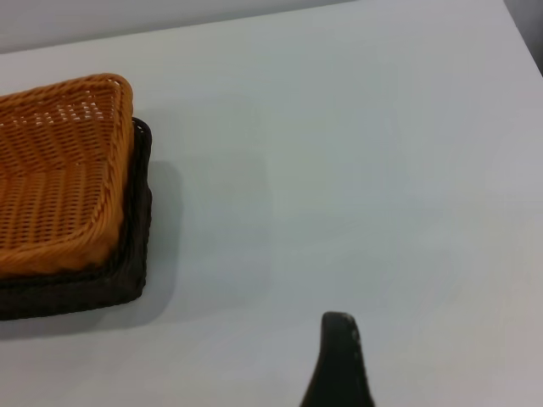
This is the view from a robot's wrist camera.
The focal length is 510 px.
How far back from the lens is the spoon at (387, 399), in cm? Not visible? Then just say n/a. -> n/a
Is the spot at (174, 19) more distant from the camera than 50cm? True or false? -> true
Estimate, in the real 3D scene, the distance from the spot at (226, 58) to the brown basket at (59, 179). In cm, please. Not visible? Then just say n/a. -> about 26.1cm
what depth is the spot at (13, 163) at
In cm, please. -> about 58.0cm
